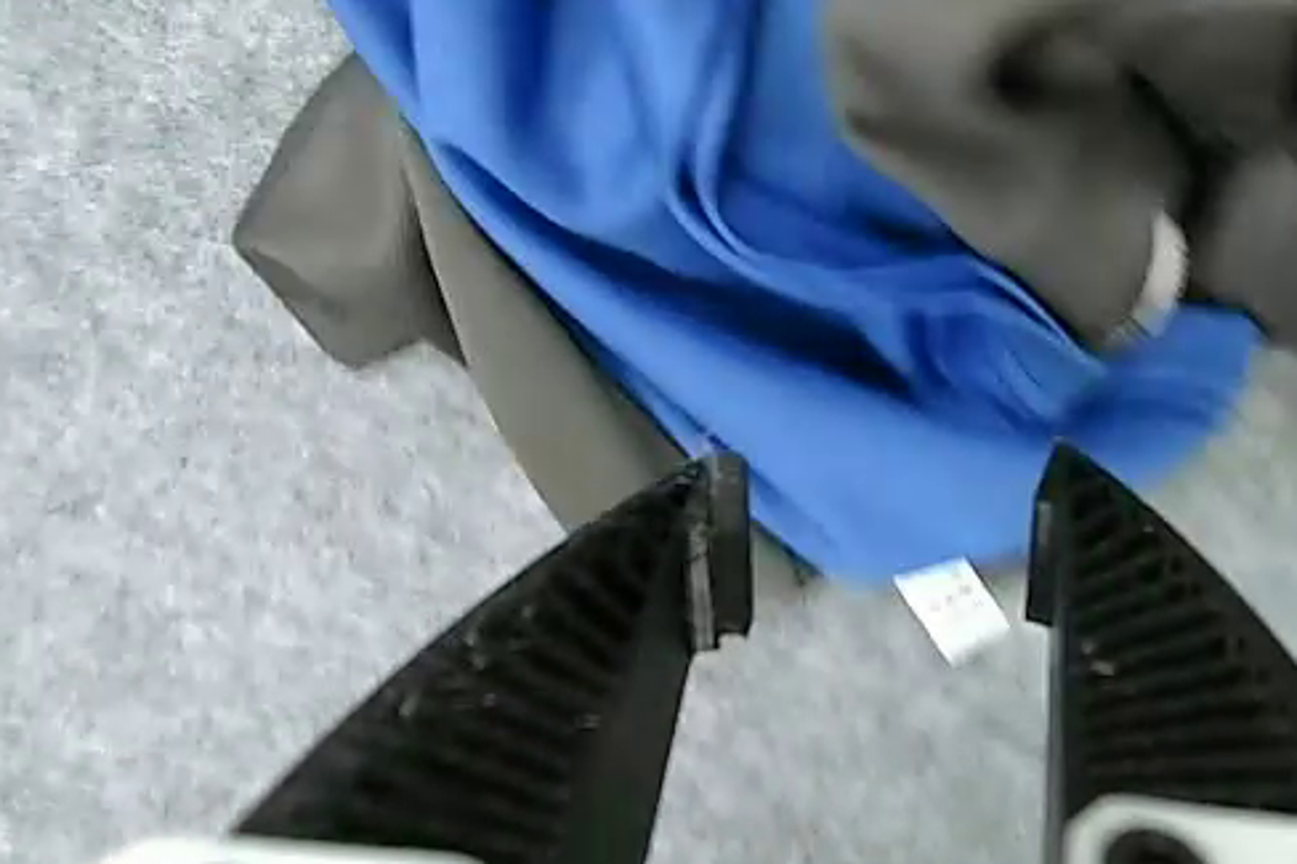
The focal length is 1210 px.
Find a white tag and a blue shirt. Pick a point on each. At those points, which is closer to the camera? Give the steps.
White tag: pixel (955, 607), depth ≈ 23.9 cm
Blue shirt: pixel (641, 152), depth ≈ 19.7 cm
Compare the depths: 19.7 < 23.9
Closer: blue shirt
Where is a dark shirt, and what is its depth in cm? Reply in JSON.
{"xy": [1221, 14], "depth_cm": 17.1}
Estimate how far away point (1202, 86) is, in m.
0.18
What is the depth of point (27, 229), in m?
0.24
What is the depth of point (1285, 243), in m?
0.20
